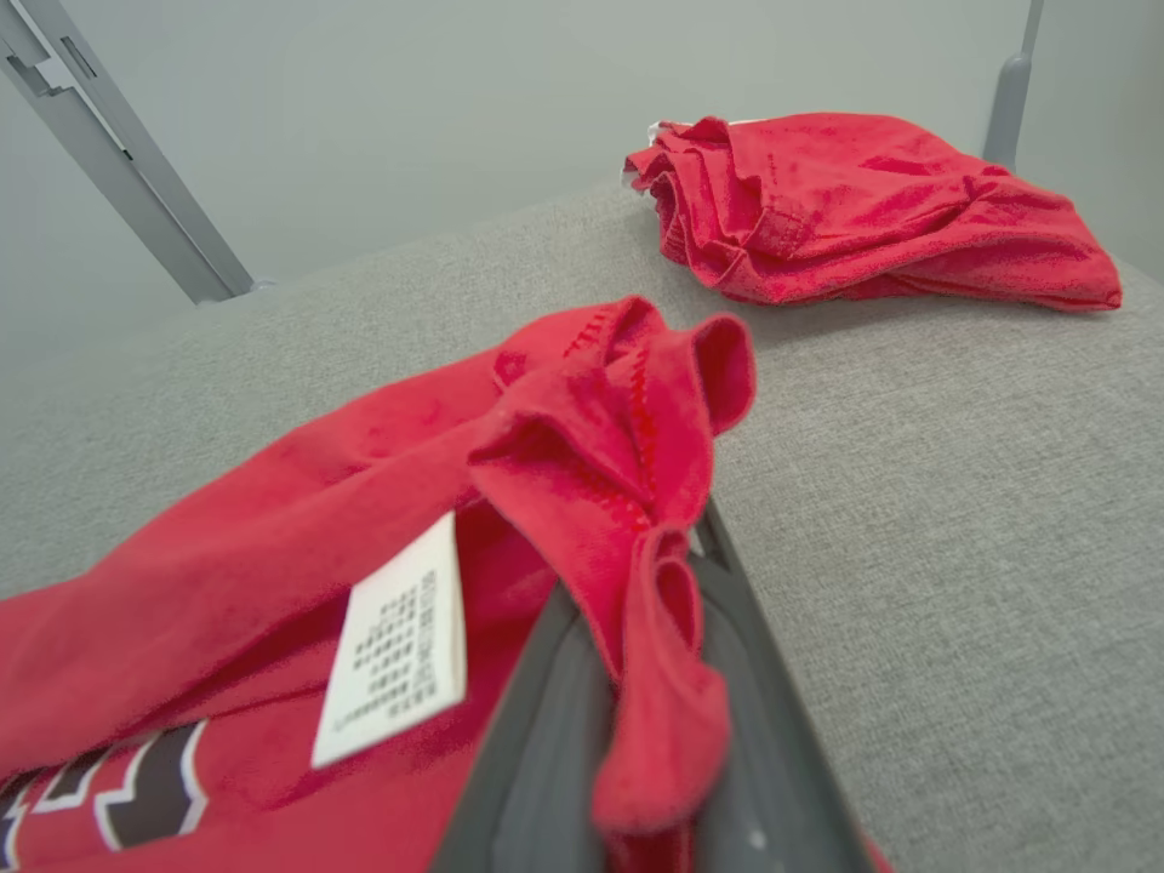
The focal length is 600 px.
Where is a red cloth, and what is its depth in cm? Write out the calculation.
Position in the image: (825, 204)
Edges: (658, 205), (1077, 215)
Apparent size = √((1077 − 658)² + (215 − 205)²) = 419 px
Physical size ≈ 16.3 cm
Distance from the camera = focal length × physical size / apparent size = 600 × 16.3 / 419 = 23.3 cm
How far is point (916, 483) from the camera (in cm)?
17.8
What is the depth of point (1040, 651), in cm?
14.1
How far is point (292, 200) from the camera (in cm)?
63.5
